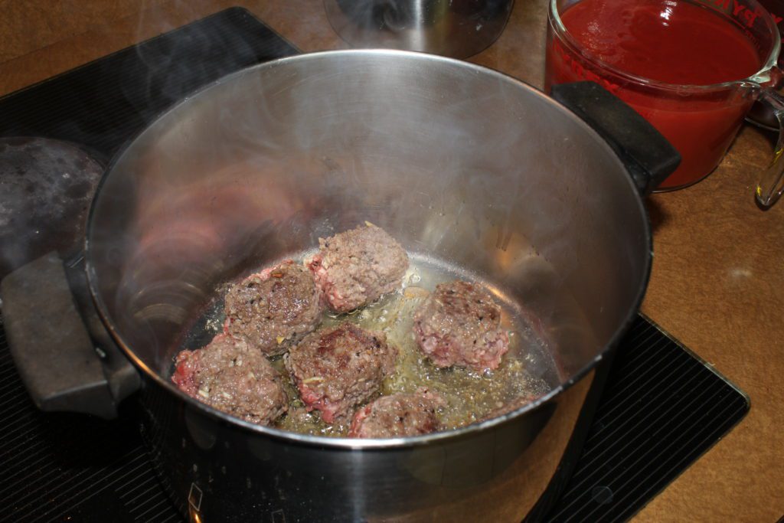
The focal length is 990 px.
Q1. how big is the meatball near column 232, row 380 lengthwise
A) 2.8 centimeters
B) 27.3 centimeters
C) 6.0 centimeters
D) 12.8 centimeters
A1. C) 6.0 centimeters

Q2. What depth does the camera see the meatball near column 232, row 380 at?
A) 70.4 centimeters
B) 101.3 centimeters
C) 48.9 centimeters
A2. C) 48.9 centimeters

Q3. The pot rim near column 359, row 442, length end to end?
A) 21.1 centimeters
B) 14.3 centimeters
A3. A) 21.1 centimeters

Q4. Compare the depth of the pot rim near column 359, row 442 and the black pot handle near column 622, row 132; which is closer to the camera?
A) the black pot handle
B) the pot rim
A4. B) the pot rim

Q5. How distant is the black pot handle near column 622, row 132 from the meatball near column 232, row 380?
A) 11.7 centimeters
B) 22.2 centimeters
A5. B) 22.2 centimeters

